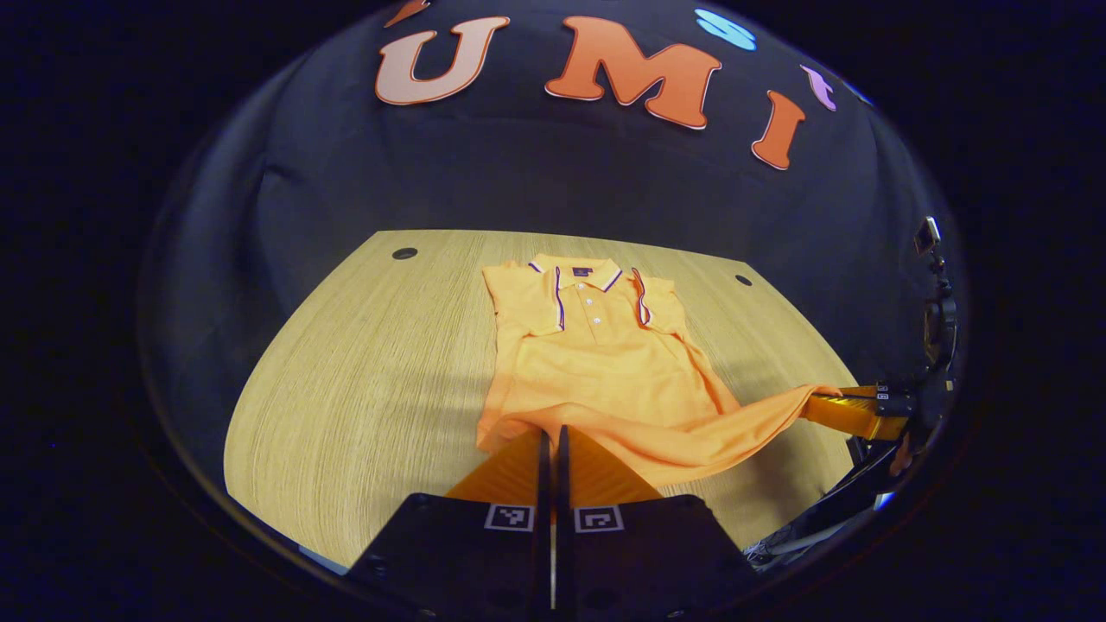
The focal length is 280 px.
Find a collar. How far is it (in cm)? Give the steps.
Position in the image: (605, 275)
Opposite edges: (535, 270), (621, 275)
Size in pixels = √((621 - 535)² + (275 - 270)²) = 86 px
True size ≈ 16.8 cm
Distance from the camera = focal length × true size / size in pixels = 280 × 16.8 / 86 = 54.7 cm
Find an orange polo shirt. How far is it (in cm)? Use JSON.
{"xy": [605, 372], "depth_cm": 32.3}
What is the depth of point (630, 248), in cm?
67.7
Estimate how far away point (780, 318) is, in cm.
50.5
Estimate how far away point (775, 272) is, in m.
0.77
